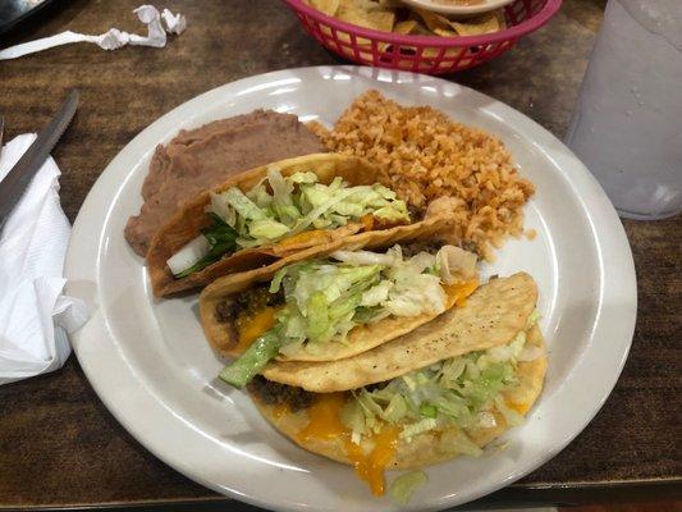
How far does the hard shell taco near column 278, row 220 lie from the point of view of this shot? Measure in centimeters.
41.8 centimeters from the camera.
The taco shell near column 262, row 254 and the hard shell taco near column 278, row 220: distance? Measure in centimeters.
My estimate is 2.6 centimeters.
What is the maximum extent of the hard shell taco near column 278, row 220? Measure in centimeters.
Roughly 14.3 centimeters.
The length of the taco shell near column 262, row 254 is what? Measure in centimeters.
It comes to about 13.9 centimeters.
